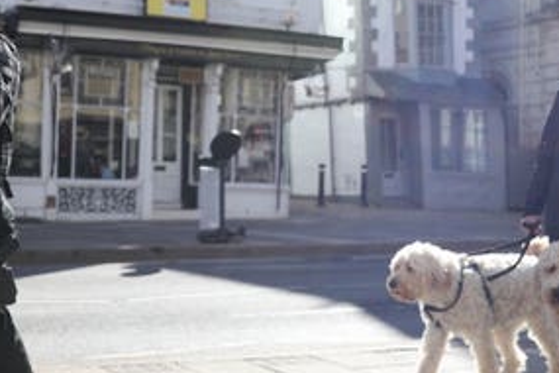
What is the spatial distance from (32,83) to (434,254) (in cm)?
1674

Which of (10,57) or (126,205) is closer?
(10,57)

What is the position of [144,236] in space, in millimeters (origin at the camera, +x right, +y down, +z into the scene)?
(-2249, 830, 18433)

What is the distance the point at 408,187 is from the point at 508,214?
2.81 meters

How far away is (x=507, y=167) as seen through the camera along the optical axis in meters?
32.9

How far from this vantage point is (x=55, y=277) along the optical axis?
510 inches

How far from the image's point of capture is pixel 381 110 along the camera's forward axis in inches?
1206

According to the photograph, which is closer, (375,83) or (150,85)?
(150,85)

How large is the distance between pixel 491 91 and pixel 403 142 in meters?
3.33

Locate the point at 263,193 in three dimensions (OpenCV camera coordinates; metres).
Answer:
(-0.36, 0.15, 24.99)

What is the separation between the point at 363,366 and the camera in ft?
23.9

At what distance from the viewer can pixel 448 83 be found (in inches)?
1248

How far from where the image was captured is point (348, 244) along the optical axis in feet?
59.0

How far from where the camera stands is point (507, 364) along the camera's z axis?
680 cm

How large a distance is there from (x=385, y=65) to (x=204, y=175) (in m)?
13.9

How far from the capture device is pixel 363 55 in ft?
100

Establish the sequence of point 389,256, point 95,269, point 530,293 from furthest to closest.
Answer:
point 389,256, point 95,269, point 530,293

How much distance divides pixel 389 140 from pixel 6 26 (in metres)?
13.2

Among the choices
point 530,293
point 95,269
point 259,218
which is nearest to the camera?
point 530,293

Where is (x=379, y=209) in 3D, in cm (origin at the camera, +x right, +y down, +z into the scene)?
(260, 60, 2950)

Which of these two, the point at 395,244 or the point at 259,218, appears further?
the point at 259,218

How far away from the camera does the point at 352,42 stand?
30.8 meters

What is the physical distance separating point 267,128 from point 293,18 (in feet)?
8.25
